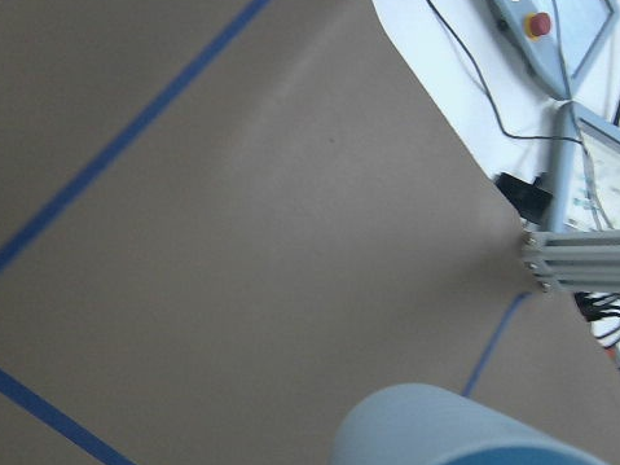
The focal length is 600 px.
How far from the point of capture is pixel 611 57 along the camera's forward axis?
2.646ft

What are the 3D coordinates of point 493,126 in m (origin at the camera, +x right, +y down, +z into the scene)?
(0.221, -0.128, 0.730)

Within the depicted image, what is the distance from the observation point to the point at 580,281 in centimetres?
57.4

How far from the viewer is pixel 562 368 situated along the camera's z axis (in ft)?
1.916

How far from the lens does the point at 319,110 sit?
0.467 m

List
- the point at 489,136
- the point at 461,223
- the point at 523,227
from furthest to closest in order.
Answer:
1. the point at 489,136
2. the point at 523,227
3. the point at 461,223

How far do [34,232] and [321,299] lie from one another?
0.676 ft

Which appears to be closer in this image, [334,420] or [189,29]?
[189,29]

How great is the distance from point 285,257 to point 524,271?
0.253 metres

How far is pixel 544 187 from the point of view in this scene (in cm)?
75.0

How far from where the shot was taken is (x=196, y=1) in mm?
424

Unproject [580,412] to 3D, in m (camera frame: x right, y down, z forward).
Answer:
(0.263, 0.175, 0.593)

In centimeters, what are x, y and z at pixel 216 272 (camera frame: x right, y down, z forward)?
(-6.4, 2.8, 41.4)

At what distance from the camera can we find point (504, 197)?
562 millimetres

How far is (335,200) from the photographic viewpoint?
0.468 metres

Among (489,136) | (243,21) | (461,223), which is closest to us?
(243,21)

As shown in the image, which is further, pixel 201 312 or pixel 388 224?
pixel 388 224

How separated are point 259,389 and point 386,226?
0.543 feet

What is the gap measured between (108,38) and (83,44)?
0.017m

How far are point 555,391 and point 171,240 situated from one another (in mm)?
399

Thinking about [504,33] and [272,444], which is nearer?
[272,444]

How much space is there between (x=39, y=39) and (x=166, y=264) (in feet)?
0.528

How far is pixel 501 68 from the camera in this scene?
2.437ft
